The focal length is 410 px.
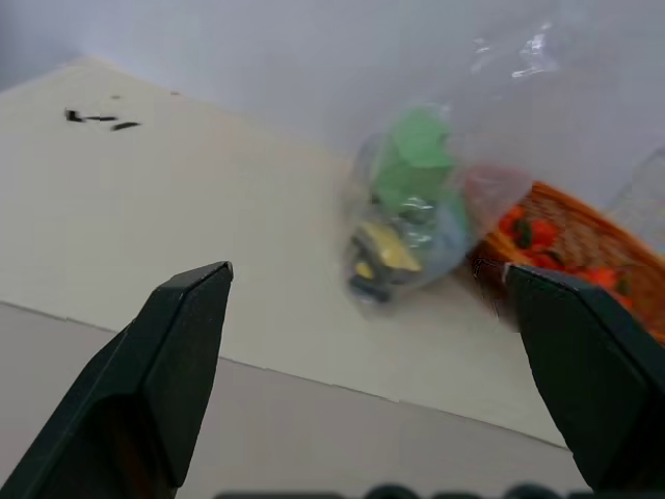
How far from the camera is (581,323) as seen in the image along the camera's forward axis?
0.074m

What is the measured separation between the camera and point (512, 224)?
470mm

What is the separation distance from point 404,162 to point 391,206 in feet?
0.120

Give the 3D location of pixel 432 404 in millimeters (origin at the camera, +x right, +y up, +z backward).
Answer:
(70, -108, -288)

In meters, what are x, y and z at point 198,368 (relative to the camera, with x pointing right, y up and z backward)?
(-0.026, -0.023, -0.079)

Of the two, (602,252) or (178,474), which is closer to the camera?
(178,474)

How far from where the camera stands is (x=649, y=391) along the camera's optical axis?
0.061 meters

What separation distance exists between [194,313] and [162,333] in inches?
0.42

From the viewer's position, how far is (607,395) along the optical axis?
6.7 cm

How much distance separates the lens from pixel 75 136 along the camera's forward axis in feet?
1.244

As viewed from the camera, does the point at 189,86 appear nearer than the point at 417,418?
No

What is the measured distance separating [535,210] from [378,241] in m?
0.313

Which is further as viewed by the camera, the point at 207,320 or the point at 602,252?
the point at 602,252

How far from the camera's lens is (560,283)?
0.082 meters

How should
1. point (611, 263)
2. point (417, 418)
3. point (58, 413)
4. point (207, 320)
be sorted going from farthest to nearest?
point (611, 263) > point (417, 418) > point (207, 320) > point (58, 413)

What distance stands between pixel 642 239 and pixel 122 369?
61.1cm

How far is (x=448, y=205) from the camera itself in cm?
35.7

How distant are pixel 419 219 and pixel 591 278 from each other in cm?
25.9

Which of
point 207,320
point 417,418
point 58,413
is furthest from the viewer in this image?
point 417,418

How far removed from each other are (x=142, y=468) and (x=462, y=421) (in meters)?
0.263

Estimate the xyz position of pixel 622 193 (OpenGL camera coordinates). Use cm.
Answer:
(39.3, 7.8, -55.0)

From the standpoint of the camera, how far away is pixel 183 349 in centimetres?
7.1

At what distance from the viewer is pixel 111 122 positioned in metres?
0.431
